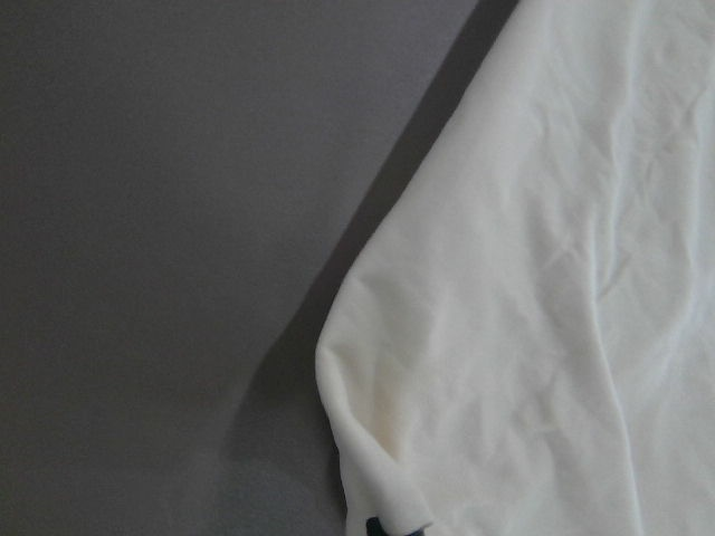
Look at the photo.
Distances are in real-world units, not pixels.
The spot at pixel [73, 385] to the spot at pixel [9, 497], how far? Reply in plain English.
As the crow flies, the spot at pixel [73, 385] to the spot at pixel [9, 497] is 0.033 meters.
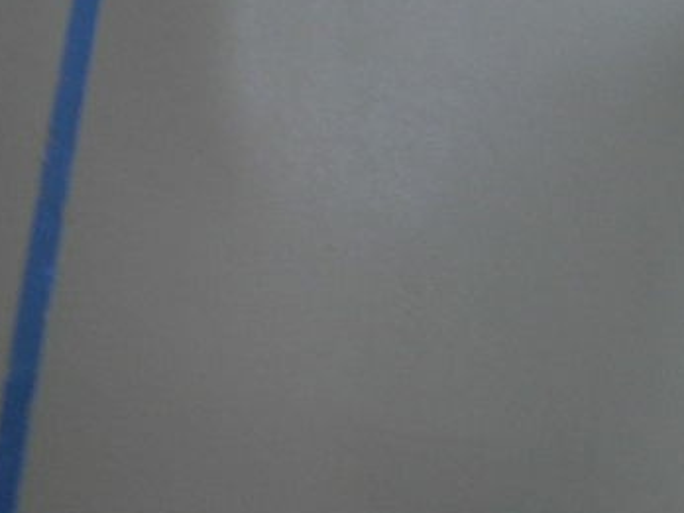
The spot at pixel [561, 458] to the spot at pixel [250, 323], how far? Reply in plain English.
As the crow flies, the spot at pixel [561, 458] to the spot at pixel [250, 323] is 0.137 meters.
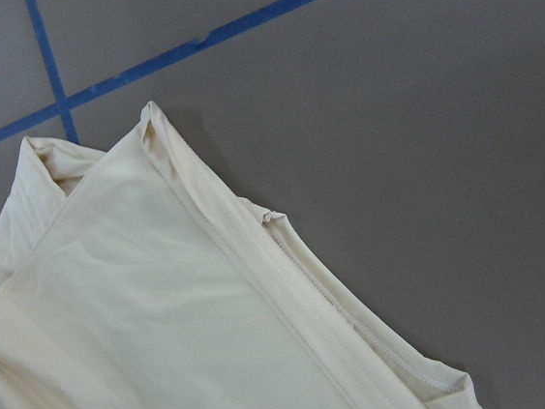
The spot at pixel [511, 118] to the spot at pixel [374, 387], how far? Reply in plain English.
As the crow flies, the spot at pixel [511, 118] to the spot at pixel [374, 387] is 0.186 meters.
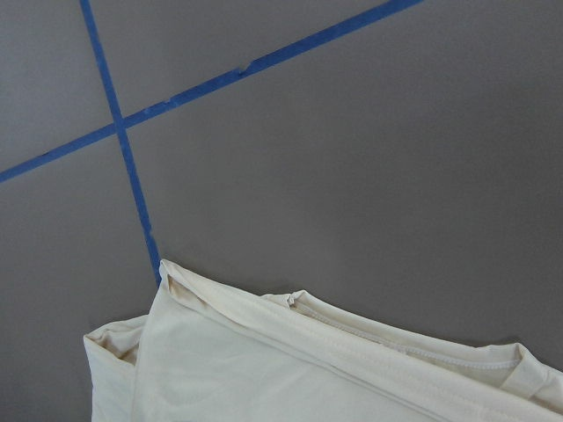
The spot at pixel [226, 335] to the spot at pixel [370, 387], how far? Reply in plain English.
As the crow flies, the spot at pixel [226, 335] to the spot at pixel [370, 387] is 0.121 meters.
